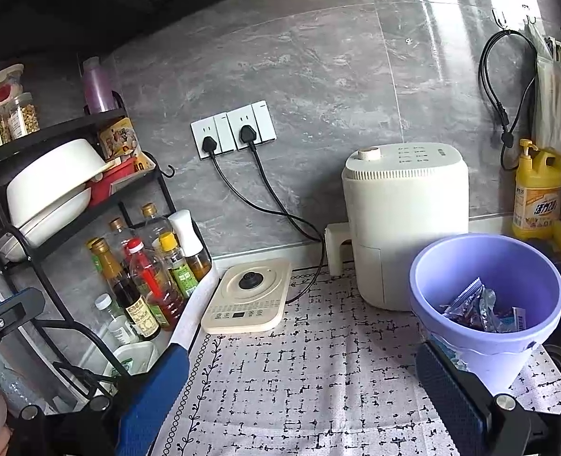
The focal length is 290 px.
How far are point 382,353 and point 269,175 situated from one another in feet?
1.385

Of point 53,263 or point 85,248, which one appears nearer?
point 53,263

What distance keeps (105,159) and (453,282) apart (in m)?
0.793

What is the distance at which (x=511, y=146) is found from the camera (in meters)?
0.452

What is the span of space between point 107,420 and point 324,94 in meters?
0.586

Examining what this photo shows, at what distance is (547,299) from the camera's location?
0.218 metres

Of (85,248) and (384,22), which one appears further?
(85,248)

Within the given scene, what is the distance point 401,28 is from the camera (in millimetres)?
437

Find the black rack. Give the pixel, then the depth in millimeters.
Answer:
(71, 233), 363 millimeters

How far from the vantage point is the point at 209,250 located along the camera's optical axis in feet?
2.405

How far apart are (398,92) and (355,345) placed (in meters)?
0.485

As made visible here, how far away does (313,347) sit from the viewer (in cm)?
44.6

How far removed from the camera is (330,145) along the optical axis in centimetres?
57.4

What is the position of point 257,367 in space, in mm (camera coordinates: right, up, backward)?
(-41, -229, -439)

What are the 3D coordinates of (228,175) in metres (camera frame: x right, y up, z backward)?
(-0.116, 0.120, -0.634)

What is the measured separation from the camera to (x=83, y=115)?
56.9 cm

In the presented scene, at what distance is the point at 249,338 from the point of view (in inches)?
19.98

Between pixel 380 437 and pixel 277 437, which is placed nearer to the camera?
pixel 380 437
